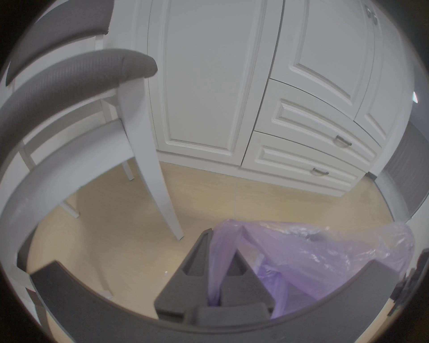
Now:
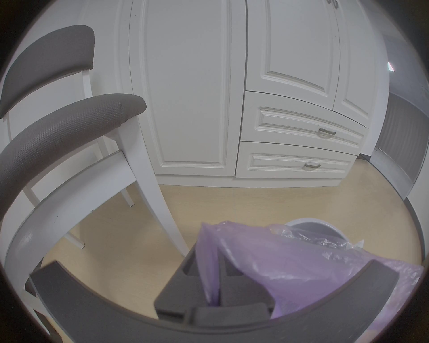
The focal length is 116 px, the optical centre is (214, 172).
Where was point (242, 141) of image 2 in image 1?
[255, 130]
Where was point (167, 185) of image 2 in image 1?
[169, 164]
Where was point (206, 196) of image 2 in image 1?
[207, 181]
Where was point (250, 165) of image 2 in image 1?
[258, 157]
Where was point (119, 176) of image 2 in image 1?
[114, 148]
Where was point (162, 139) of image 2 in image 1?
[172, 115]
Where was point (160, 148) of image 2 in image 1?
[168, 124]
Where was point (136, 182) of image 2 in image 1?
[133, 157]
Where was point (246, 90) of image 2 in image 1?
[270, 77]
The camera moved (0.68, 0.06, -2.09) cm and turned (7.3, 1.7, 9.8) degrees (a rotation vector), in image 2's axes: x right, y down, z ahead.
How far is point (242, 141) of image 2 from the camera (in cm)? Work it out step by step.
Same point in image 1: (255, 130)
Lens distortion: small
With the camera's turn undone = (255, 130) rotated by (-7.3, -1.7, -9.8) degrees = (244, 141)
Parallax in x = 244 - 242 = 2 px, too small to triangulate
Depth by eye ~ 43.7 cm
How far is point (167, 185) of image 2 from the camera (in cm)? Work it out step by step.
Same point in image 1: (169, 164)
Lens distortion: small
With the camera's turn undone = (169, 164) rotated by (-7.3, -1.7, -9.8) degrees = (165, 187)
Parallax in x = 165 - 167 = -2 px, too small to triangulate
Depth by eye ~ 60.7 cm
